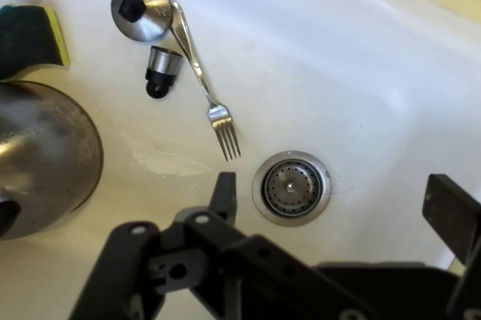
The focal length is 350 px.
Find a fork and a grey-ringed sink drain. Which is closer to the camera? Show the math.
Fork: pixel (195, 70), depth ≈ 45.2 cm
Grey-ringed sink drain: pixel (292, 222), depth ≈ 50.9 cm
Compare the depths: 45.2 < 50.9
Answer: fork
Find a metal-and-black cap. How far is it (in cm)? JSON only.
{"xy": [162, 70], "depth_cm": 42.9}
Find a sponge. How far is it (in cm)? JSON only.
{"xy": [10, 41], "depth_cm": 42.1}
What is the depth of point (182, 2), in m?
0.43
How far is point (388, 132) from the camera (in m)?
0.48
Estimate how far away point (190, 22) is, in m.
0.44
